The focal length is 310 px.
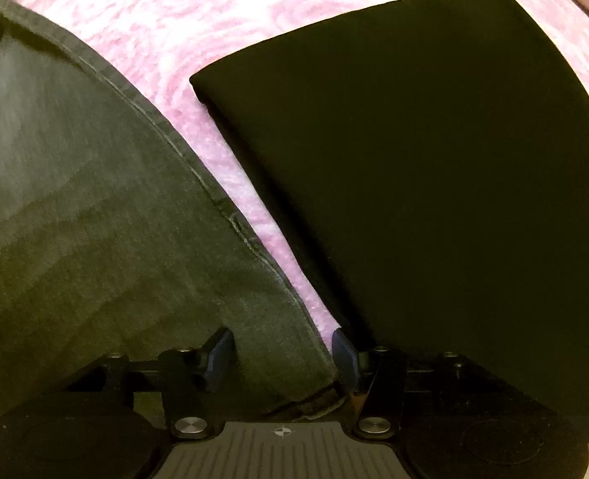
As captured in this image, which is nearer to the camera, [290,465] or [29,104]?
[290,465]

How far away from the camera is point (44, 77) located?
18.6 centimetres

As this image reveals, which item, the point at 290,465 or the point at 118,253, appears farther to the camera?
the point at 118,253

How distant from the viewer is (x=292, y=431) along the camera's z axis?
0.055 meters

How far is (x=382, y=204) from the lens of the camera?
14.8cm

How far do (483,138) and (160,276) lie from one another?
0.628 feet

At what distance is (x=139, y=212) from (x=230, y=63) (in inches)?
4.08

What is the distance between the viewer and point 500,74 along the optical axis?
0.140 m

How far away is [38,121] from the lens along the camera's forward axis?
179 mm

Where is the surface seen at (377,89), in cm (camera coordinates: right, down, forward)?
(4.5, -8.1, 15.2)

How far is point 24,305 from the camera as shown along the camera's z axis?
154 millimetres

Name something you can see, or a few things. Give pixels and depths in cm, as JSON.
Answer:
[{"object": "folded black garment", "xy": [430, 180], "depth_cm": 14.5}, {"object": "bedspread", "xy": [149, 33], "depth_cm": 19.3}]

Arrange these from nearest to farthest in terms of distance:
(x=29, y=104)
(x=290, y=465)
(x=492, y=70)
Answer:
(x=290, y=465)
(x=492, y=70)
(x=29, y=104)

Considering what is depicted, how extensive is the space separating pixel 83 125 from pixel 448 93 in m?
0.236

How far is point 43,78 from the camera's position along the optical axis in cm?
18.6

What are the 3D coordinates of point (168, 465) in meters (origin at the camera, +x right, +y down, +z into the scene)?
(-0.022, 0.040, 0.042)

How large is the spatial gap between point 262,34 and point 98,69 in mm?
129

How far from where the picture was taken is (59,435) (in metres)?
0.040
